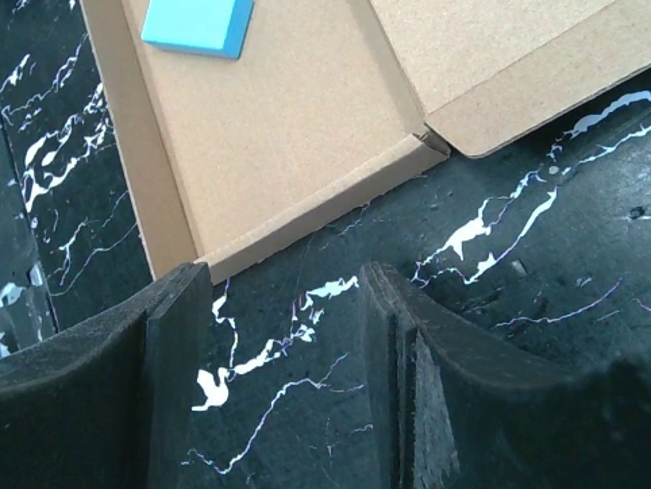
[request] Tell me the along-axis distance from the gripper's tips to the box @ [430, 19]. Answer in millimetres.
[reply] 73mm
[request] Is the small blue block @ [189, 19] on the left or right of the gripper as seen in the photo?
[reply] left
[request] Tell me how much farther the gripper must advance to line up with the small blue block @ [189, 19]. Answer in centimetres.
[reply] 15.2cm
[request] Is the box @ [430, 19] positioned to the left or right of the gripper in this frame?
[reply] right
